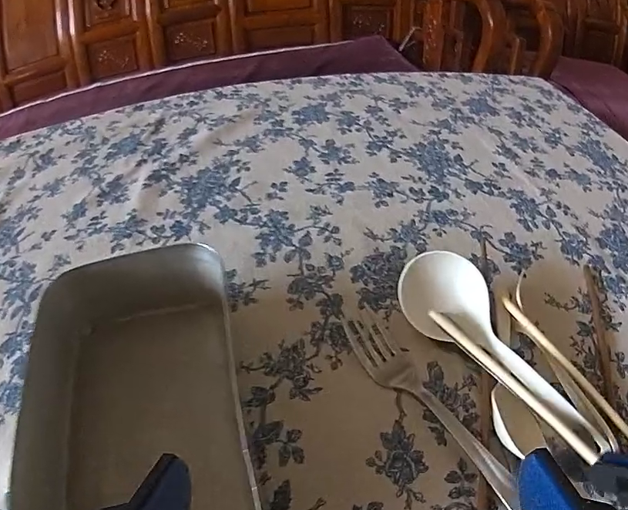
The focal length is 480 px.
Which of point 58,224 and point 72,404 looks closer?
point 72,404

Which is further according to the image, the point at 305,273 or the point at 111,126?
the point at 111,126

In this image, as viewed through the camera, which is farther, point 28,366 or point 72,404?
point 72,404

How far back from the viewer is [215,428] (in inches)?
9.98

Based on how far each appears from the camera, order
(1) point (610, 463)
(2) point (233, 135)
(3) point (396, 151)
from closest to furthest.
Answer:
(1) point (610, 463) < (3) point (396, 151) < (2) point (233, 135)

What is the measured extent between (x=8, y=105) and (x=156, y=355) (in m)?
1.295

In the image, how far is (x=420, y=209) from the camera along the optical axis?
0.413 m

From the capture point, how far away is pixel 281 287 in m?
0.339

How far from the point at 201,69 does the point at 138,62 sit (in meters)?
0.229

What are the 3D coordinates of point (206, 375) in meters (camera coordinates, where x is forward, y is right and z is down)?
(0.282, -0.067, 0.073)

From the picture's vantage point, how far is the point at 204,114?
1.960 feet

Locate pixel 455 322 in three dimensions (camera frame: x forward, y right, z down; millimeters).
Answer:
(290, 90, 42)

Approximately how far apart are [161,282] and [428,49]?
966mm

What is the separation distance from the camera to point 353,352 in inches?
11.55

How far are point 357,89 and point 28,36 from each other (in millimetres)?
1071

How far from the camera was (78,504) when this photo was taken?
0.703 feet

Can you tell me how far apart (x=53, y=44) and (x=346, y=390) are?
4.374ft

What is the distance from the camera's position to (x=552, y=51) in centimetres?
77.3

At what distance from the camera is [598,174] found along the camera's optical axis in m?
0.476

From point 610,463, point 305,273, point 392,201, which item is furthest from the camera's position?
point 392,201

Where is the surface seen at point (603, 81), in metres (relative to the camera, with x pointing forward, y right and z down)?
(1.069, 0.771, -0.514)

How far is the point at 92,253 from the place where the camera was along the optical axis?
38.2cm

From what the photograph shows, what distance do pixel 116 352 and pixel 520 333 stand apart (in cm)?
27.5
